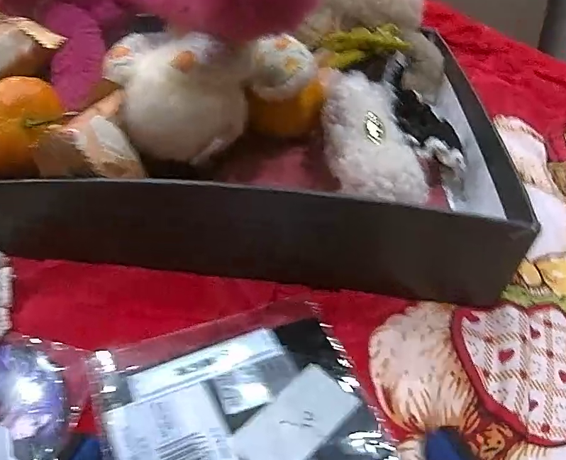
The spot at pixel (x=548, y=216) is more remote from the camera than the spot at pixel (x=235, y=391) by three inches.
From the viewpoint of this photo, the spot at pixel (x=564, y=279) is six inches away.
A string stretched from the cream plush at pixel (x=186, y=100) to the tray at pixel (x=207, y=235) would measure two inches.
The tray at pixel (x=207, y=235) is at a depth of five inches.
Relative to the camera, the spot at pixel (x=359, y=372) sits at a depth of five inches.
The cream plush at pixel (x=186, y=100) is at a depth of six inches.
